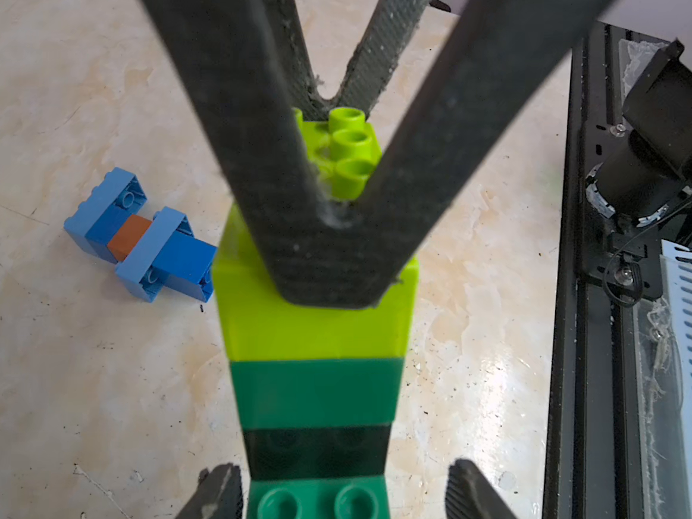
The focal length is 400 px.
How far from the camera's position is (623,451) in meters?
0.291

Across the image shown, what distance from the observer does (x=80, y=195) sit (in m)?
0.351

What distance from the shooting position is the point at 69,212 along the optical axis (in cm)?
34.1

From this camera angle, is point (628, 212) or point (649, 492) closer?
point (649, 492)

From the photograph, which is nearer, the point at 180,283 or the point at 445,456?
the point at 445,456

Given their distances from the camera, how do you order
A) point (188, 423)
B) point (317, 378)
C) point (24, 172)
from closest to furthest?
point (317, 378)
point (188, 423)
point (24, 172)

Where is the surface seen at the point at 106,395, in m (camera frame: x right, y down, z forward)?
(-0.166, 0.088, 0.272)

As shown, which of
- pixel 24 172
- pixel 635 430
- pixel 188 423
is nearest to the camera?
pixel 188 423

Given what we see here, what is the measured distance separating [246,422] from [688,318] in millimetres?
412

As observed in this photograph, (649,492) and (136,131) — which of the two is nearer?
(649,492)

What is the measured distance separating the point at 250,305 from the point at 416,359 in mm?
265

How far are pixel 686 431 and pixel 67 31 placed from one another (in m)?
0.704

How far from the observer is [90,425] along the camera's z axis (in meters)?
0.262

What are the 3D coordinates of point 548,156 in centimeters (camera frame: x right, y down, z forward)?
(22.0, -10.5, 43.9)

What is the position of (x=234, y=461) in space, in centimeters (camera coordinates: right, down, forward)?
(-7.4, 12.4, 26.1)

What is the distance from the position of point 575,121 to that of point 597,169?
104 mm

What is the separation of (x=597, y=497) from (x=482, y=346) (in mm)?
116

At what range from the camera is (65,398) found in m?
0.268

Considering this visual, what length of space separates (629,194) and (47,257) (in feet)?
1.637

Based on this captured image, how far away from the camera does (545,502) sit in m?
0.271

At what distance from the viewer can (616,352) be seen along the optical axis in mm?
331

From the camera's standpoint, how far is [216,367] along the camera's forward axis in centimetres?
28.9

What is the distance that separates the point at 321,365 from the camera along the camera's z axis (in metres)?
0.070
